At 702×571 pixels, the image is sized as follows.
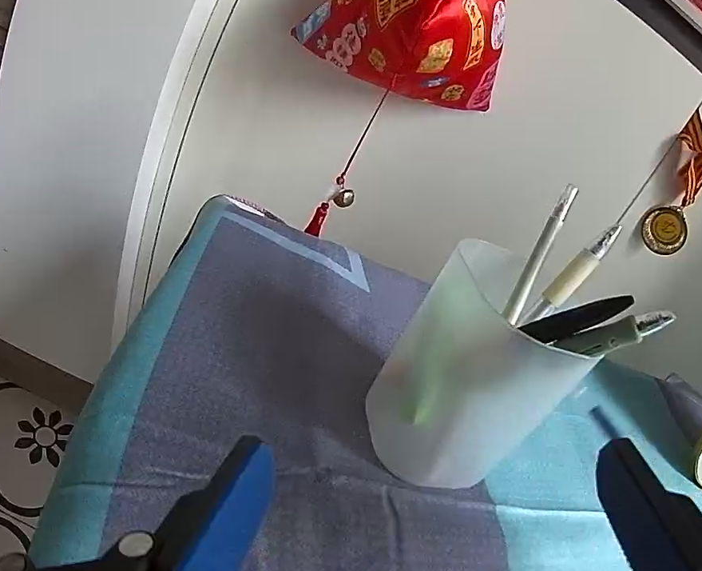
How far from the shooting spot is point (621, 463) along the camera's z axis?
3.47 inches

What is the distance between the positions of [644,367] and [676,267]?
0.19m

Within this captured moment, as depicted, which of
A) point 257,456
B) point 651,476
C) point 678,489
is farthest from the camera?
point 678,489

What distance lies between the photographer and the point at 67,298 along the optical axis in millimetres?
584

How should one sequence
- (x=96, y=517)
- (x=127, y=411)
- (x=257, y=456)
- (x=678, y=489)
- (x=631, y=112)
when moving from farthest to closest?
(x=631, y=112), (x=678, y=489), (x=127, y=411), (x=96, y=517), (x=257, y=456)

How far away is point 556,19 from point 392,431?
453mm

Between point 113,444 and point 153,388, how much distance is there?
0.03 meters

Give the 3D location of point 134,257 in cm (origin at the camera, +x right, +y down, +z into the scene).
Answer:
(-28.2, -3.8, 59.0)

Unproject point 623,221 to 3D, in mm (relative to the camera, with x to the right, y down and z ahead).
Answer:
(339, -85, 546)

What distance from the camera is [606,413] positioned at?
32.6 centimetres

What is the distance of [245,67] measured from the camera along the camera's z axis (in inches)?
19.02

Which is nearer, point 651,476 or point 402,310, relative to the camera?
point 651,476

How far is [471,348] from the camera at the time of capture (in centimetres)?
17.2

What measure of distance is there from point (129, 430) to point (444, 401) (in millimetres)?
124

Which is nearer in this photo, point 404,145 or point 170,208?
point 404,145

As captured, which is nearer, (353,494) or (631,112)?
(353,494)

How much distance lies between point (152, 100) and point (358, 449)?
40.8 cm

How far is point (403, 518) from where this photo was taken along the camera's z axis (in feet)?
0.62

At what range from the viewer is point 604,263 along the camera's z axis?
580 millimetres

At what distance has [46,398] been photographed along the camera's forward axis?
0.68 m

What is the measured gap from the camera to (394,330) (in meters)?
0.30

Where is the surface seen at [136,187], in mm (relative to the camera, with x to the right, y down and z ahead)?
(-240, -108, 500)

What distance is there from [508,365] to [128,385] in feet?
0.49
